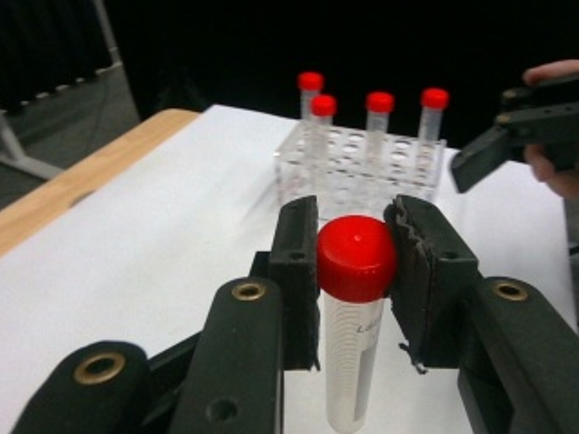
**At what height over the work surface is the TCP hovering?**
19.0 cm

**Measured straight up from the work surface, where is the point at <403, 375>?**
0.0 cm

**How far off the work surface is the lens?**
26.7 cm

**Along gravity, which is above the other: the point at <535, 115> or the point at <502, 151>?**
the point at <535, 115>

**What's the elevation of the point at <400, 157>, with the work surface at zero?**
6.7 cm

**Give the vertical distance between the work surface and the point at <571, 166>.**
13.8 cm

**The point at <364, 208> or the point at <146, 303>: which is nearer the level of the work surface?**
the point at <146, 303>

